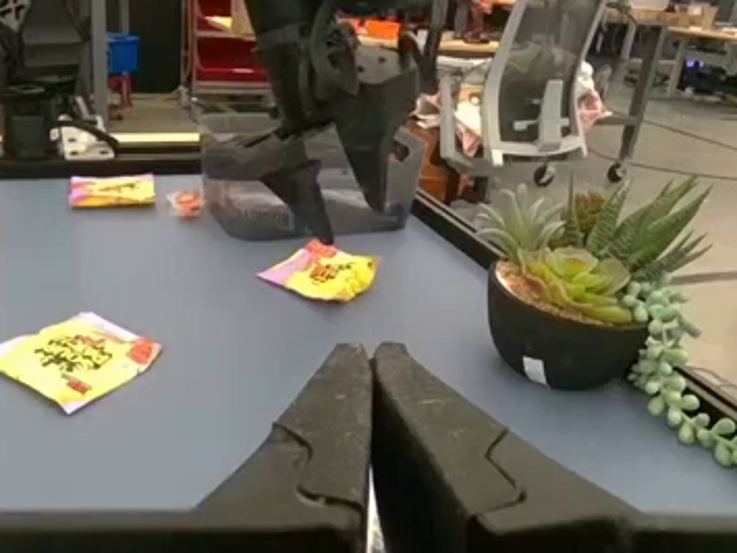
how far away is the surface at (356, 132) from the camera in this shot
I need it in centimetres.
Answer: 47.3 centimeters.
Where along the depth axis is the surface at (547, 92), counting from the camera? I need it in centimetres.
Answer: 243.4 centimeters.
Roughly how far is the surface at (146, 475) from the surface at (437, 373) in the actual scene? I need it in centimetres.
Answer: 18.9 centimeters.
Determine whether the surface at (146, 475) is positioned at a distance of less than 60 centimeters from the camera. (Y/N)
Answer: Y.
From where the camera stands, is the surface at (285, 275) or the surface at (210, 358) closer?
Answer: The surface at (210, 358).
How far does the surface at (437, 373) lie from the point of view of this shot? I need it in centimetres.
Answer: 42.5 centimeters.
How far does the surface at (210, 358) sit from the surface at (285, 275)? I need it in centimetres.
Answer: 12.4 centimeters.
